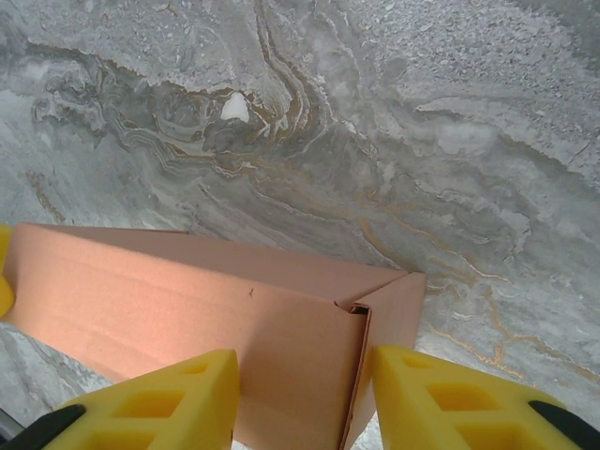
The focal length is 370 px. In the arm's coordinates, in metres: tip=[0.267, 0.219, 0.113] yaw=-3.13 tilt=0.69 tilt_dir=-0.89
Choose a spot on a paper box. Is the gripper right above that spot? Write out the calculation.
Paper box: pixel (132, 302)
Spot straight below the gripper: (305, 364)
Gap right in the image ≈ -0.059 m
Gap up in the image ≈ 0.014 m
Image right, in the arm's axes = (cos(yaw), sin(yaw)) = (cos(-3.13), sin(-3.13)) = (-1.000, -0.012)
Image up, in the arm's axes = (-sin(yaw), cos(yaw)) = (0.012, -1.000)
Move = gap right · image right + gap up · image up = -0.059 · (-1.000, -0.012) + 0.014 · (0.012, -1.000) = (0.059, -0.013) m
New position = tip + move = (0.267, 0.219) + (0.059, -0.013) = (0.326, 0.206) m
Length of the move = √(0.059² + (-0.013)²) = 0.060 m
Lined up (within 0.02 m)? 0.060 ≥ 0.02, so no
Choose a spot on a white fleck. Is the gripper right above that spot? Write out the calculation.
White fleck: pixel (234, 108)
Spot straight below the gripper: (305, 364)
Gap right in the image ≈ -0.093 m
Gap up in the image ≈ 0.119 m
Image right, in the arm's axes = (cos(yaw), sin(yaw)) = (cos(-3.13), sin(-3.13)) = (-1.000, -0.012)
Image up, in the arm's axes = (-sin(yaw), cos(yaw)) = (0.012, -1.000)
Move = gap right · image right + gap up · image up = -0.093 · (-1.000, -0.012) + 0.119 · (0.012, -1.000) = (0.094, -0.118) m
New position = tip + move = (0.267, 0.219) + (0.094, -0.118) = (0.361, 0.101) m
Length of the move = √(0.094² + (-0.118)²) = 0.151 m
Lined up (within 0.02 m)? 0.151 ≥ 0.02, so no
